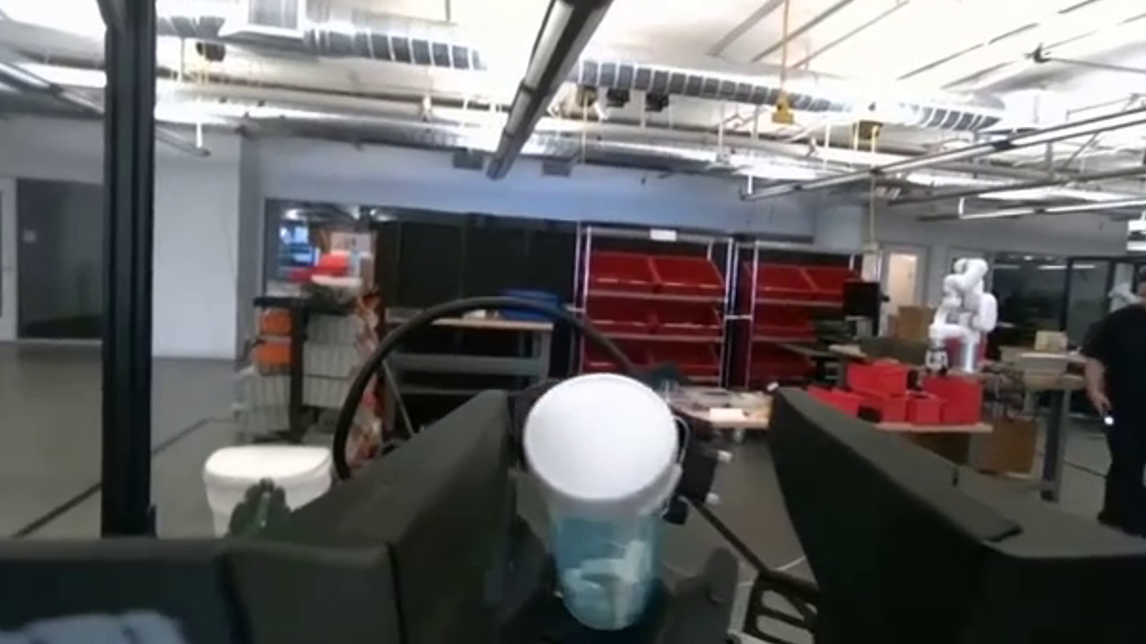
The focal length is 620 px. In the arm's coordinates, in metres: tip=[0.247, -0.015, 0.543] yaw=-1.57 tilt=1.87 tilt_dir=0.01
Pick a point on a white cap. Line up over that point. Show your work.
White cap: pixel (601, 445)
Spot straight below the gripper: (630, 539)
Offset right in the image ≈ -0.006 m
Offset up in the image ≈ -0.009 m (measured in the arm's xy plane; from this camera angle, the point appears above the landing spot)
Image right, in the arm's axes = (cos(yaw), sin(yaw)) = (cos(-1.57), sin(-1.57)) = (0.001, -1.000)
Image up, in the arm's axes = (-sin(yaw), cos(yaw)) = (1.000, 0.001)
Move = offset right × image right + offset up × image up = -0.006 × (0.001, -1.000) + (-0.009) × (1.000, 0.001) = (-0.009, 0.006) m
Target = tip + move = (0.247, -0.015) + (-0.009, 0.006) = (0.238, -0.009) m
Length of the move = √((-0.009)² + 0.006²) = 0.011 m
Already lined up (within 0.02 m)? 0.011 < 0.02, so yes
